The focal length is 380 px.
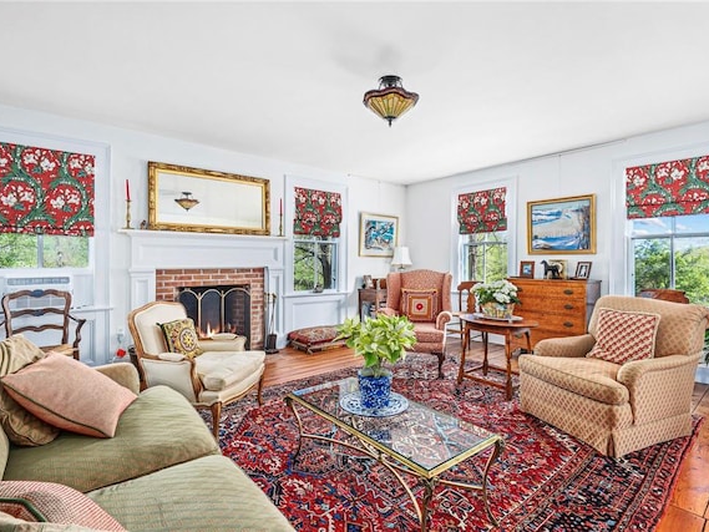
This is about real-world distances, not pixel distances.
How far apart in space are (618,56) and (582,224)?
96.9 inches

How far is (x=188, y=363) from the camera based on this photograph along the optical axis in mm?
2493

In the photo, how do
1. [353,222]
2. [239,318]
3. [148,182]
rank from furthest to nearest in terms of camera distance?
[353,222], [239,318], [148,182]

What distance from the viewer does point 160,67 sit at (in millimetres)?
2716

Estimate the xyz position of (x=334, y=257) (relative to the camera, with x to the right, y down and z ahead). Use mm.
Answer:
(-303, -135, 5856)

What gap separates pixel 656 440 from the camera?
2360 mm

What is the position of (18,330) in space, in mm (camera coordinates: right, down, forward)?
(-2902, 559, 3355)

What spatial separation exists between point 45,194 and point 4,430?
2.87 m

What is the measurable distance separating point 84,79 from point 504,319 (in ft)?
12.9

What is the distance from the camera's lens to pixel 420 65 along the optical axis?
2625 millimetres

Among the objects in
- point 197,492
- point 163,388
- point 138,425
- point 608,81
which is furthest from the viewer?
point 608,81

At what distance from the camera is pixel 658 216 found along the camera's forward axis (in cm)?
397

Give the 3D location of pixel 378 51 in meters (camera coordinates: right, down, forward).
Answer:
(0.15, -1.39, 2.47)

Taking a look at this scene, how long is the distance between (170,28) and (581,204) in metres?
4.51

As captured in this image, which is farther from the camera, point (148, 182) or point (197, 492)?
point (148, 182)

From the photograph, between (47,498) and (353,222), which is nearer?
(47,498)

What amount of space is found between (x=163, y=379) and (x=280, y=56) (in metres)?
2.28

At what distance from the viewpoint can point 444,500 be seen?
6.11ft

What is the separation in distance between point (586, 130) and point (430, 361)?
2.98 meters

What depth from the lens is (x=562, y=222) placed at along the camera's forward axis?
472cm

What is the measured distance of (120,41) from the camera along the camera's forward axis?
2.41m

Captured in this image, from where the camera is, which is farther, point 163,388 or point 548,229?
point 548,229

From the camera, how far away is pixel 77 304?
3.81 meters
